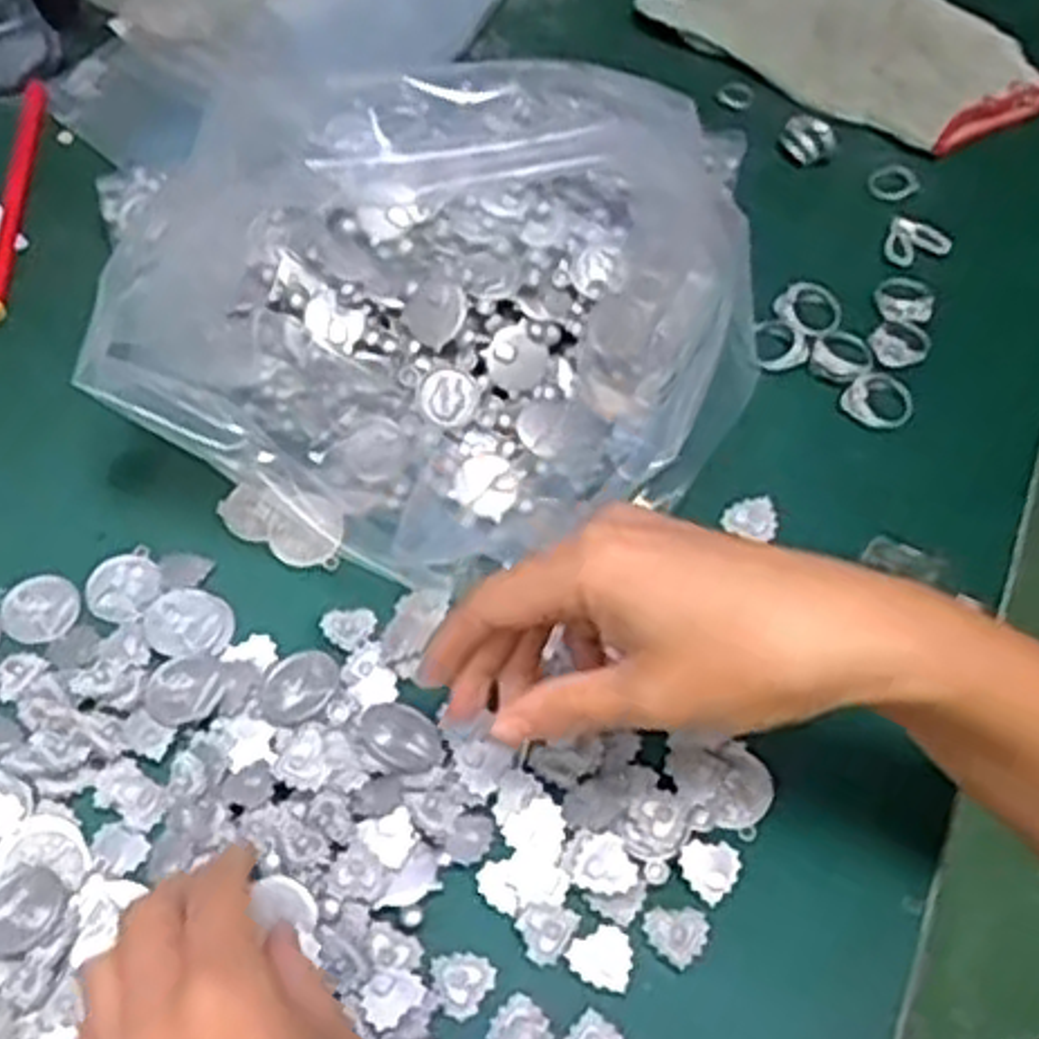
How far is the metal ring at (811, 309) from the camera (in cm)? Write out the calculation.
Opposite edges: (772, 309), (840, 309)
True size: about 2.9 cm
Apparent size = 840 - 772 = 68 px
Focal length: about 1260 px
Depth = focal length * true size / apparent size = 1260 * 2.9 / 68 = 53.7 cm
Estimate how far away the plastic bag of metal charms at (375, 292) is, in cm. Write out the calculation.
Opposite edges: (83, 335), (754, 331)
True size: about 26.5 cm
Apparent size = sqrt((754 - 83)^2 + (335 - 331)^2) = 671 px
Depth = focal length * true size / apparent size = 1260 * 26.5 / 671 = 49.8 cm
